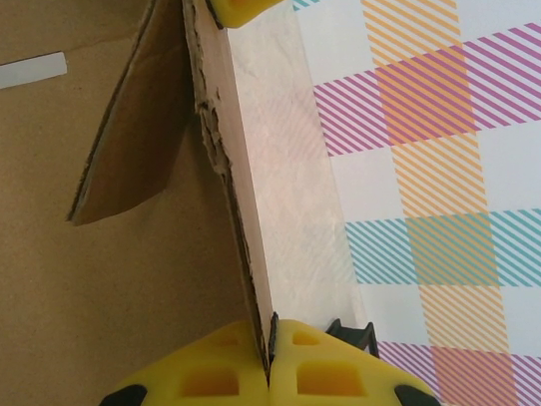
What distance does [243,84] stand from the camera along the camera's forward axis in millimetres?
356

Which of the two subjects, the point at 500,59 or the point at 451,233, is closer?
the point at 500,59

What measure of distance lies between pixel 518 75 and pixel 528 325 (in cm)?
26.9

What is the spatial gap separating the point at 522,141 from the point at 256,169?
0.852 ft

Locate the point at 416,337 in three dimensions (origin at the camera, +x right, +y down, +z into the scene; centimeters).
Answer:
(18.9, 17.4, 51.1)

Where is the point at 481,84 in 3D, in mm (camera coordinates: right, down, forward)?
(206, -116, 382)

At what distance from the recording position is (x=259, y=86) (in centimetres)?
37.6

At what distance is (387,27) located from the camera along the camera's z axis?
0.406 meters

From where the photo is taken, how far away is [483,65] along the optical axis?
0.376 m

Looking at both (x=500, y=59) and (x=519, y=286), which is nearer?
(x=500, y=59)

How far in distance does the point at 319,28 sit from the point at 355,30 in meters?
0.042

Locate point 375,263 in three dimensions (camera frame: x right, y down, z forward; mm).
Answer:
(134, 78, 505)

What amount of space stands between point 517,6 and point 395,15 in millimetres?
107

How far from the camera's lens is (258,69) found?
1.238 ft

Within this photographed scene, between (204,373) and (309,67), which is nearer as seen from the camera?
(204,373)

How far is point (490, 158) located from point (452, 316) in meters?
0.199

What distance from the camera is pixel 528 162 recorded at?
38.3cm

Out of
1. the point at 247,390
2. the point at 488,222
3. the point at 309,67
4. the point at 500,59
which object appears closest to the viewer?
the point at 247,390

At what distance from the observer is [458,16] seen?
1.220 ft

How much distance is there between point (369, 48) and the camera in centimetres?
42.1

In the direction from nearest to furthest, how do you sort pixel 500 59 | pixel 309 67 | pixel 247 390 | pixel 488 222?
pixel 247 390 < pixel 500 59 < pixel 488 222 < pixel 309 67

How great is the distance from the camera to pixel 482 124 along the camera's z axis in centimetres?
39.3

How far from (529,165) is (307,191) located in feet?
0.720
